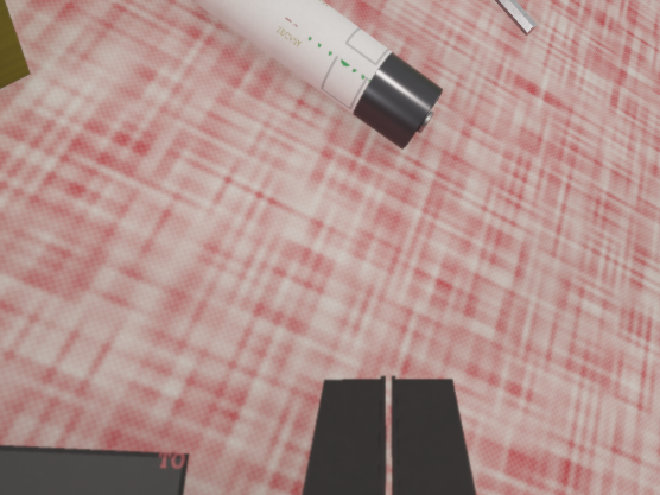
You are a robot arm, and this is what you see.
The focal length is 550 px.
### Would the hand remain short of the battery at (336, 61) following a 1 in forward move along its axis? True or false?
true

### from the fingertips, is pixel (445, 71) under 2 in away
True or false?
false

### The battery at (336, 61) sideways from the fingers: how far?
left 13 mm

